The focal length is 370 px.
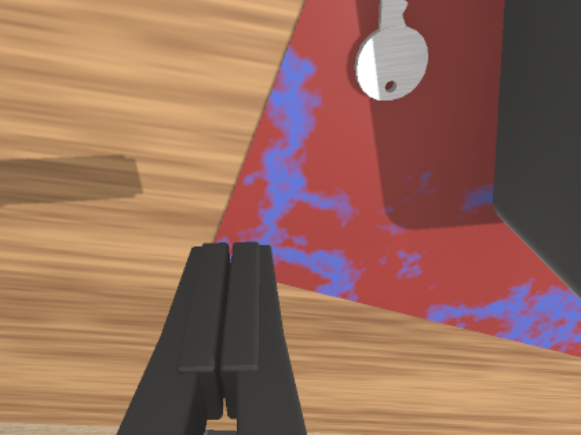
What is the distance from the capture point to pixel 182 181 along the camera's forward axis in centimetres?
14.7

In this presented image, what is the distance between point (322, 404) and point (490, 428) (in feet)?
0.449

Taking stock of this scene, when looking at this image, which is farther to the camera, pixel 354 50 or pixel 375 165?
pixel 375 165

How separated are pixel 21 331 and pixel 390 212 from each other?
0.192 metres

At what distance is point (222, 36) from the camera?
11.9cm

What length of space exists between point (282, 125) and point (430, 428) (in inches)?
10.15

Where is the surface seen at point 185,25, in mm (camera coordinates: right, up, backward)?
(-33, 61, -116)

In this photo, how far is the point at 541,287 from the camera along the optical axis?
20.0 centimetres

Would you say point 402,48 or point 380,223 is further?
point 380,223

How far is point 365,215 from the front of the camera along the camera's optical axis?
16.3 cm

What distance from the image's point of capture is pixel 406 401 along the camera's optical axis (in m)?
0.256

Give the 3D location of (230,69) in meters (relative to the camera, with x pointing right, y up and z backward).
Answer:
(-0.020, 0.050, -0.125)

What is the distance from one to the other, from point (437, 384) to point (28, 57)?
10.73 inches

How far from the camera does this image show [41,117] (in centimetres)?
12.7

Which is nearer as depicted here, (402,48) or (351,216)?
(402,48)

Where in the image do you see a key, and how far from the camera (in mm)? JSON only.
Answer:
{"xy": [391, 43], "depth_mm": 121}

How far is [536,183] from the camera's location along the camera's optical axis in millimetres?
131

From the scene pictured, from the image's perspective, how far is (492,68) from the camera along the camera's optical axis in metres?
0.132
